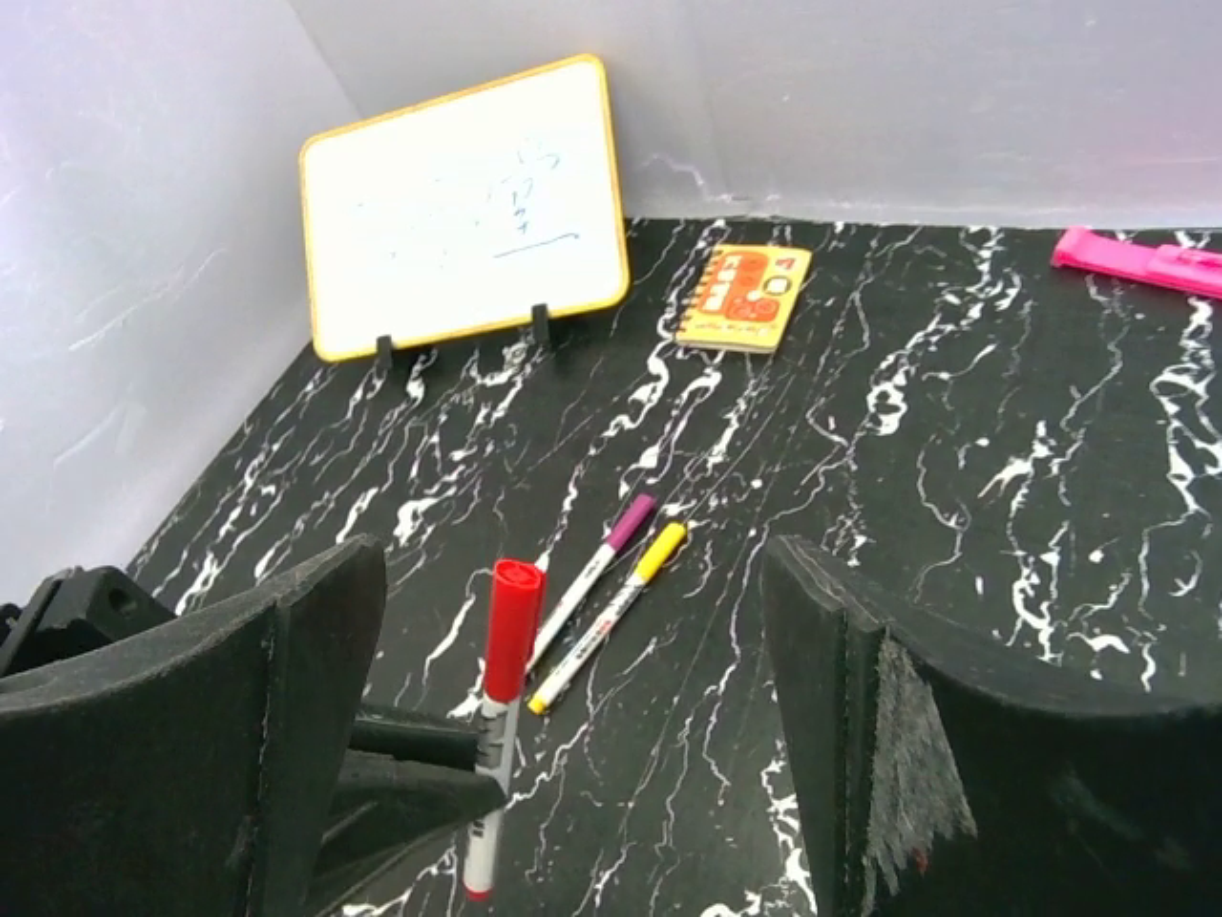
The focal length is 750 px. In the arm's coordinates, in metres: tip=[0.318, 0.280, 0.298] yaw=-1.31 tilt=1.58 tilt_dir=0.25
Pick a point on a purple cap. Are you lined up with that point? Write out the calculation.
Purple cap: pixel (642, 505)
Spot straight below the gripper: (795, 856)
Error right in the picture ≈ -0.060 m
Error up in the picture ≈ 0.211 m
Picture right, in the arm's axes = (cos(yaw), sin(yaw)) = (cos(-1.31), sin(-1.31)) = (0.258, -0.966)
Picture up, in the arm's axes = (-sin(yaw), cos(yaw)) = (0.966, 0.258)
Move = error right · picture right + error up · picture up = -0.060 · (0.258, -0.966) + 0.211 · (0.966, 0.258) = (0.188, 0.112) m
New position = tip + move = (0.318, 0.280) + (0.188, 0.112) = (0.506, 0.392) m
Distance to move = √(0.188² + 0.112²) = 0.219 m
Lined up (within 0.02 m)? 0.219 ≥ 0.02, so no
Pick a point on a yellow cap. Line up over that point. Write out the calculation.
Yellow cap: pixel (673, 535)
Spot straight below the gripper: (795, 856)
Error right in the picture ≈ -0.042 m
Error up in the picture ≈ 0.183 m
Picture right, in the arm's axes = (cos(yaw), sin(yaw)) = (cos(-1.31), sin(-1.31)) = (0.258, -0.966)
Picture up, in the arm's axes = (-sin(yaw), cos(yaw)) = (0.966, 0.258)
Move = error right · picture right + error up · picture up = -0.042 · (0.258, -0.966) + 0.183 · (0.966, 0.258) = (0.166, 0.088) m
New position = tip + move = (0.318, 0.280) + (0.166, 0.088) = (0.484, 0.368) m
Distance to move = √(0.166² + 0.088²) = 0.188 m
Lined up before the move (within 0.02 m)? 0.188 ≥ 0.02, so no
